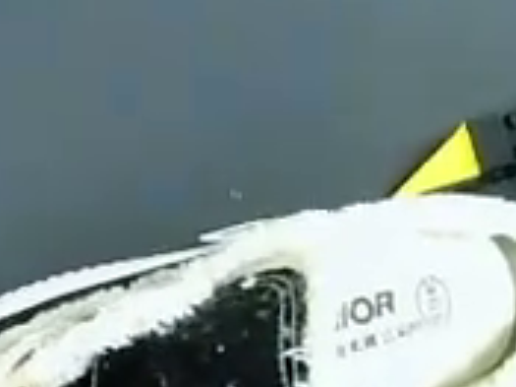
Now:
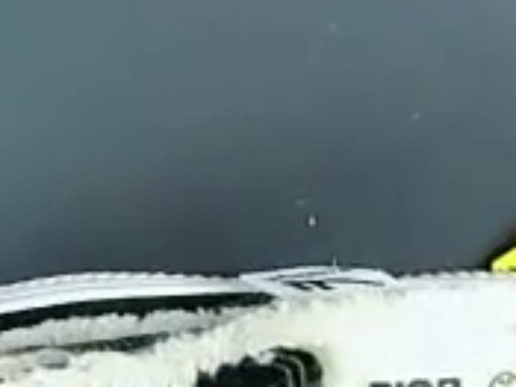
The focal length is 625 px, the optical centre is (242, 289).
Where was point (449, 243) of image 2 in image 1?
[359, 184]
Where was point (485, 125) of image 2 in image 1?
[361, 82]
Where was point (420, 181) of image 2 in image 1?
[318, 138]
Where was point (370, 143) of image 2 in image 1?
[270, 116]
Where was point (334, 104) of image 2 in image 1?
[234, 90]
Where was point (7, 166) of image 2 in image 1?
out of view
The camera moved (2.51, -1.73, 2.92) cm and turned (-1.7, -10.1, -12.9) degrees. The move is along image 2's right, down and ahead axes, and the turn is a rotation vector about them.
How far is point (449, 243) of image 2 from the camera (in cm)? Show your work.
Same point in image 1: (359, 184)
Lens distortion: too large to triangulate
Estimated depth ≈ 19.2 cm
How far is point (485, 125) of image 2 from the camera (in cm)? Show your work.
Same point in image 1: (361, 82)
Lens distortion: too large to triangulate
Estimated depth ≈ 19.1 cm
